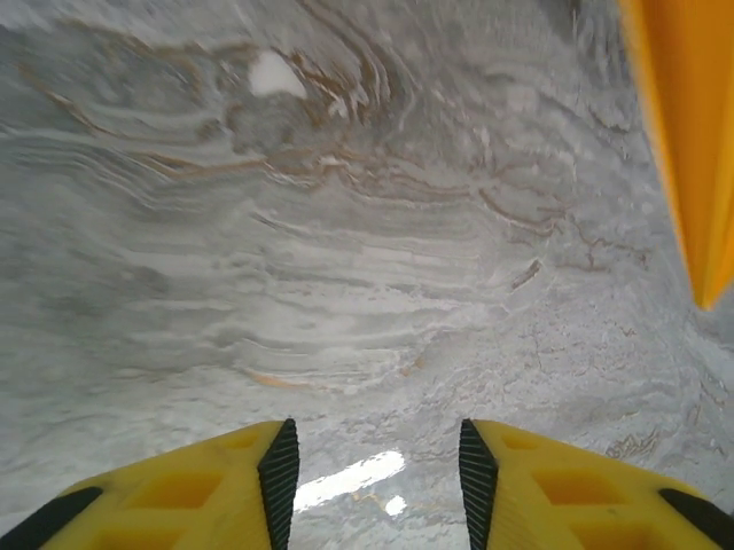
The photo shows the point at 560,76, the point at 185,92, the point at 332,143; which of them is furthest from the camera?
the point at 560,76

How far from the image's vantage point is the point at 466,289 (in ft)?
0.682

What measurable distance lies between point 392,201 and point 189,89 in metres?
0.087

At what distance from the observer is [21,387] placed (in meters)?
0.127

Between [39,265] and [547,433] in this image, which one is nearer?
[39,265]

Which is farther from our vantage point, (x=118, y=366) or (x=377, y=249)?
(x=377, y=249)

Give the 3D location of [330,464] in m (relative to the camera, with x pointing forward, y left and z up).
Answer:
(0.171, 0.016, -0.072)

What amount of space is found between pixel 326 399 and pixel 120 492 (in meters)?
0.112

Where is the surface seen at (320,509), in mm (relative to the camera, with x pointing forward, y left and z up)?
(168, 20, -88)

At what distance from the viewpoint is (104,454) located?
136 millimetres

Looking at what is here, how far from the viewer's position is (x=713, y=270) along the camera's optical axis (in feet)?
0.390

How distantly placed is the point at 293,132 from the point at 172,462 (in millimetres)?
132

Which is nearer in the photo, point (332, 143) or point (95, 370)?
point (95, 370)

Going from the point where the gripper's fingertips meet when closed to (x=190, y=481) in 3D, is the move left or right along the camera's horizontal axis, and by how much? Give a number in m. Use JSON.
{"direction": "left", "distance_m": 0.030}

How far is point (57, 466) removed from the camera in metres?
0.130

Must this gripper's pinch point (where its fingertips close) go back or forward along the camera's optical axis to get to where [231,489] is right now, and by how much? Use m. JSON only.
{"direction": "back", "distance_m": 0.030}

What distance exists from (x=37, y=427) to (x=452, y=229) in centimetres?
16.7

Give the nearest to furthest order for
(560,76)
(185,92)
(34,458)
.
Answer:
1. (34,458)
2. (185,92)
3. (560,76)

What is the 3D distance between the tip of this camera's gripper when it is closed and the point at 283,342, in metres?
0.080

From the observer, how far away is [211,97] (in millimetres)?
157

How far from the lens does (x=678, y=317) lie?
0.962 feet

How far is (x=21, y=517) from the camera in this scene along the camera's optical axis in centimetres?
12.5

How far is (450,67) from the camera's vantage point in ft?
0.693

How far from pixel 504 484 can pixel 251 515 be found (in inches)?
1.43

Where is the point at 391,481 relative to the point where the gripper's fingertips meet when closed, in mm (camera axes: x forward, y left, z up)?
(90, -6, -49)

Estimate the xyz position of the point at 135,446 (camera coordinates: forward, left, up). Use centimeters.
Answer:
(14.0, 7.4, -5.4)

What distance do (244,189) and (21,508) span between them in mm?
116
